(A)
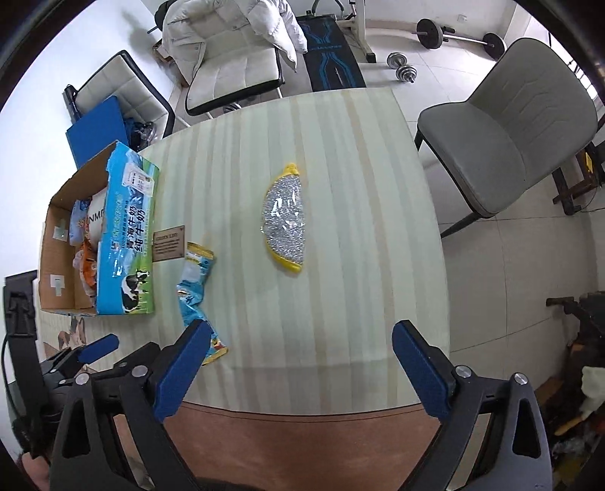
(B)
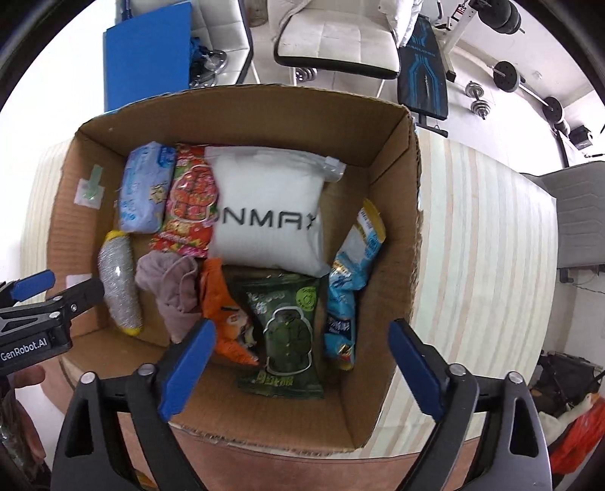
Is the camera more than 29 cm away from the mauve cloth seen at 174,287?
No.

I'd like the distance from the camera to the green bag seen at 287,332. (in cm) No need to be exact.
Around 19 cm.

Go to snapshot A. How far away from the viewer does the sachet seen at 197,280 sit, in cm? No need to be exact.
28 cm or so.

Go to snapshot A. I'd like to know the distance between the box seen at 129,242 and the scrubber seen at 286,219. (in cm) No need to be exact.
About 23 cm, straight-line.

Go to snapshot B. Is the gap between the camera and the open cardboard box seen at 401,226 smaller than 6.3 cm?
No.

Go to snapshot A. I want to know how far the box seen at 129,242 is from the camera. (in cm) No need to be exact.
That's 26 cm.

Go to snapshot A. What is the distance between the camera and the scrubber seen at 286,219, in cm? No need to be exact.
Close to 25 cm.

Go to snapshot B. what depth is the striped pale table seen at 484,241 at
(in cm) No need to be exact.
Around 24 cm.

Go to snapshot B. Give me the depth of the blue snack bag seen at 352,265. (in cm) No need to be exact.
It's 19 cm away.

